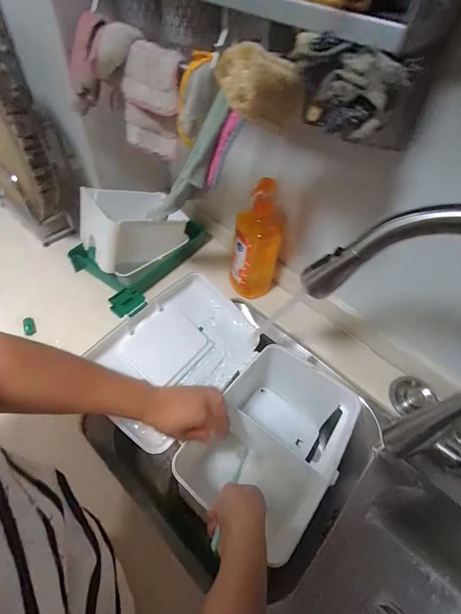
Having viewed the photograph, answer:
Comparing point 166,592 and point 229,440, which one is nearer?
point 166,592

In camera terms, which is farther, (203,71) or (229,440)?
(229,440)

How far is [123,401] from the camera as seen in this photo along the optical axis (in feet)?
1.265

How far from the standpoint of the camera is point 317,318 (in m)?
0.652

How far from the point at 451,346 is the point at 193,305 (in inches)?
18.79

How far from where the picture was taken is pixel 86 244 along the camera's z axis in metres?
0.657

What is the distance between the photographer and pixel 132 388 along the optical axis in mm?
396

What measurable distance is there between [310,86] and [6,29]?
709 millimetres

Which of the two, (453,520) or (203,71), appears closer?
(203,71)

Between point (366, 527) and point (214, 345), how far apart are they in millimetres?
462

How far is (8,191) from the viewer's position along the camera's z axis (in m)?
0.755

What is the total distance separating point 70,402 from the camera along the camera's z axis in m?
0.361

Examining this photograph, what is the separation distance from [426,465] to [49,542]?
22.66 inches

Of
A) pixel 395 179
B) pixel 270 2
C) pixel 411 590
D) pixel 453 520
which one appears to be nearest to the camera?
pixel 270 2

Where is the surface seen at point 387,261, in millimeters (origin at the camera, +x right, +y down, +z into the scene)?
(278, -80, 550)

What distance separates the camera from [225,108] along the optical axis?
0.366 meters

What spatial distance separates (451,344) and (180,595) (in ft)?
1.848

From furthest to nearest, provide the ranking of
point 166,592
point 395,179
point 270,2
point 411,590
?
point 411,590, point 395,179, point 166,592, point 270,2

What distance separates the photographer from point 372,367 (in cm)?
63.6

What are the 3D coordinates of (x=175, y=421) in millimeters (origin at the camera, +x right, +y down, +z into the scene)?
(-74, 155, 418)

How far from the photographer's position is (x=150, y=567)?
15.55 inches

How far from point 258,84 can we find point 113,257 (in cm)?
45.2

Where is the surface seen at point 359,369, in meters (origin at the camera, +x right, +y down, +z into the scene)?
(0.268, 0.129, 0.646)
